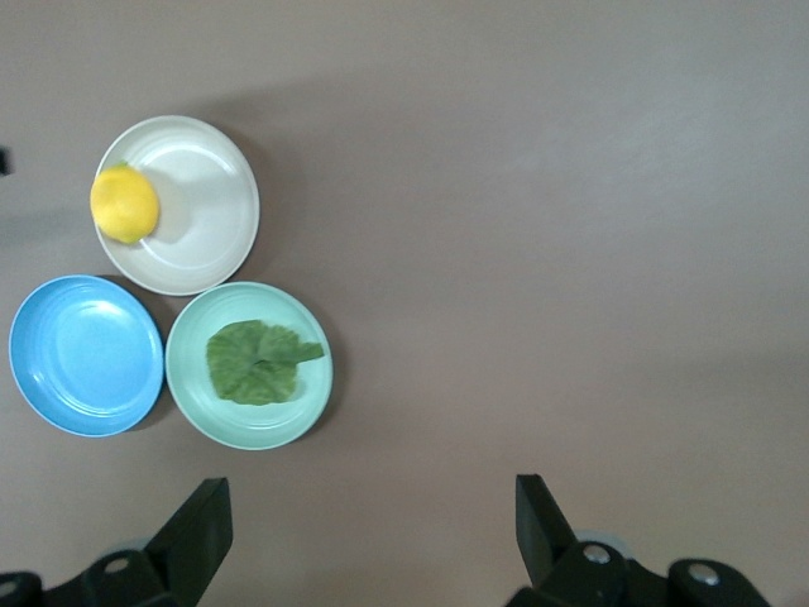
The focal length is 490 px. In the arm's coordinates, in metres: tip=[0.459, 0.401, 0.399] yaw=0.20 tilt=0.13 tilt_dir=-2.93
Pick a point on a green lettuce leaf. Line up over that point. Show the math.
Green lettuce leaf: at (254, 357)
Spot straight below the gripper: (440, 317)
Error right in the picture ≈ -0.213 m
Error up in the picture ≈ -0.045 m
Picture right, in the arm's axes = (cos(yaw), sin(yaw)) = (cos(0.20), sin(0.20)) = (0.980, 0.199)
Picture up, in the arm's axes = (-sin(yaw), cos(yaw)) = (-0.199, 0.980)
Move = error right · picture right + error up · picture up = -0.213 · (0.980, 0.199) + (-0.045) · (-0.199, 0.980) = (-0.200, -0.086) m
Goal = tip + move = (0.459, 0.401) + (-0.200, -0.086) = (0.259, 0.315) m
Distance to move = √((-0.200)² + (-0.086)²) = 0.218 m
Lined up to begin with (within 0.02 m)? 0.218 ≥ 0.02, so no
